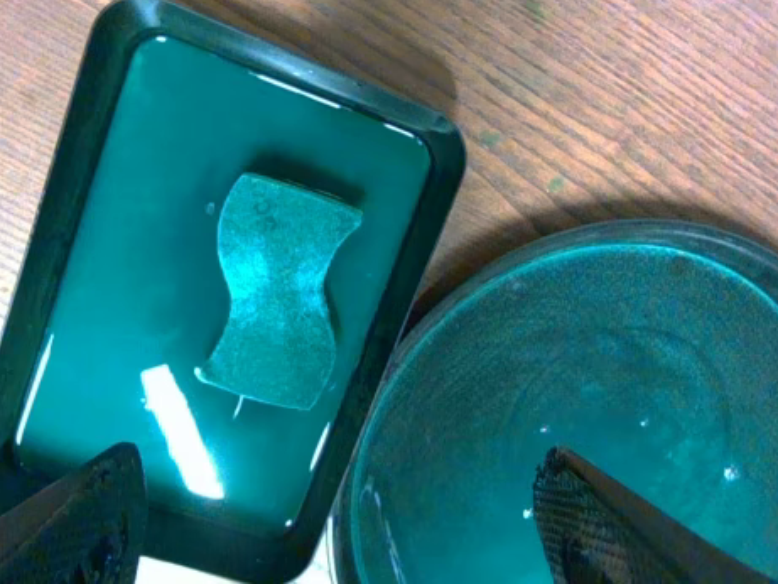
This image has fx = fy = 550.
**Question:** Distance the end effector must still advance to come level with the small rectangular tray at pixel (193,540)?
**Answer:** 147 millimeters

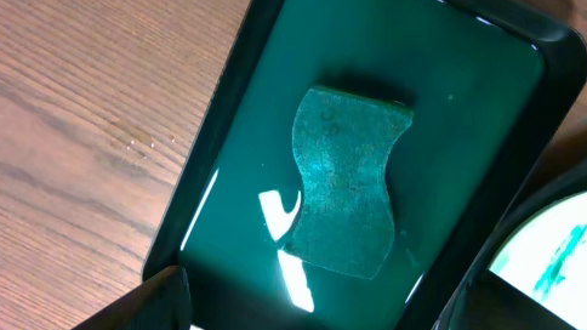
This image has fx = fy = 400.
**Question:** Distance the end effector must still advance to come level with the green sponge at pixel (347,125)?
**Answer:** 155 millimeters

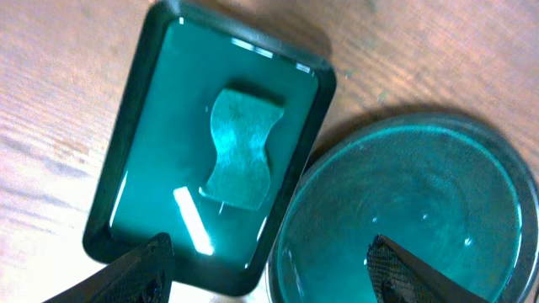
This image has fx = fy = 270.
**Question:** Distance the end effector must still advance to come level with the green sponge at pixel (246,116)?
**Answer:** 193 millimeters

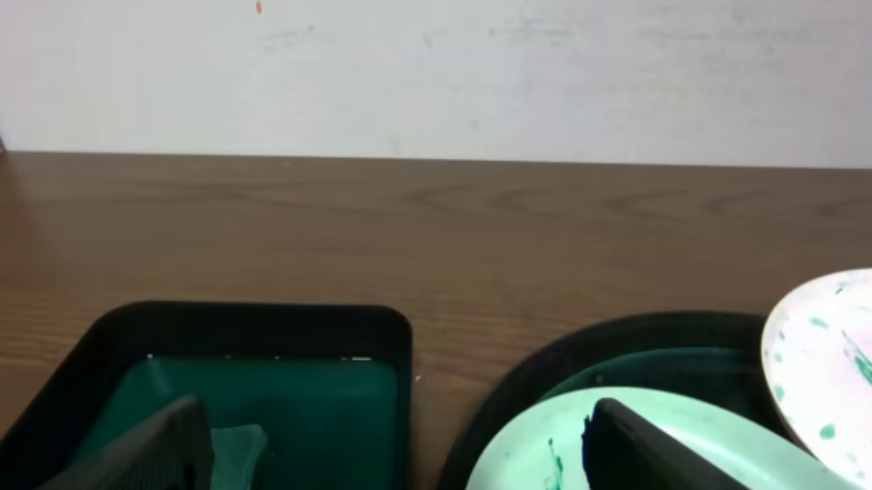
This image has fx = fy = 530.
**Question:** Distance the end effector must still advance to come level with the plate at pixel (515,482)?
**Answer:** 106 millimeters

